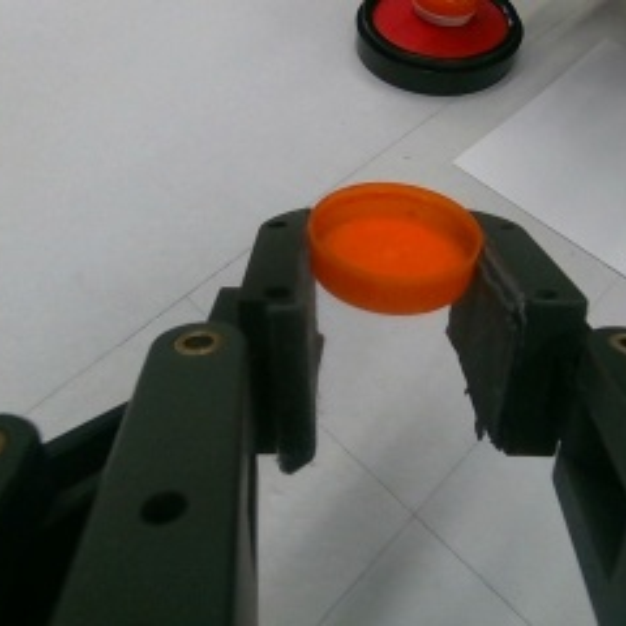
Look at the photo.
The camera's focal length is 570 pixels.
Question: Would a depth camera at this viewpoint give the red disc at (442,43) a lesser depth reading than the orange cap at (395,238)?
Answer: no

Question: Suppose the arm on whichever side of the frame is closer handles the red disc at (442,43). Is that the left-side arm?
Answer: no

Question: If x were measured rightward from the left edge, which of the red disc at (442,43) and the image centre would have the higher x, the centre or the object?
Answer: the object

